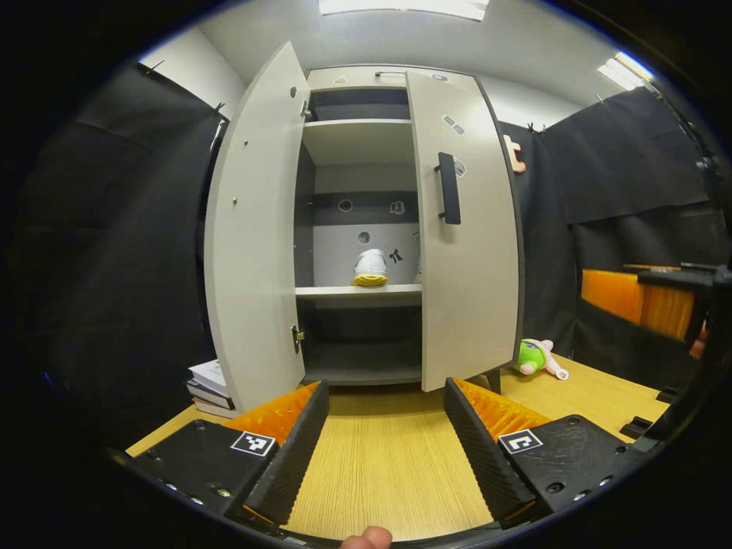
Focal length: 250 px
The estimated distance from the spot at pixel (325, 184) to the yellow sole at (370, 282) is 46.1 cm.
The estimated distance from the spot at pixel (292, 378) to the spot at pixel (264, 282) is 20.2 cm.
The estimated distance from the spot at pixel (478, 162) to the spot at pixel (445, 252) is 23.6 cm.
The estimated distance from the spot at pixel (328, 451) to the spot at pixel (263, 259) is 39.3 cm.
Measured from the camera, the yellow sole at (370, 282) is 44.3 cm away.
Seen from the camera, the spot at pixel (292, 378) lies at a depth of 38.3 cm.
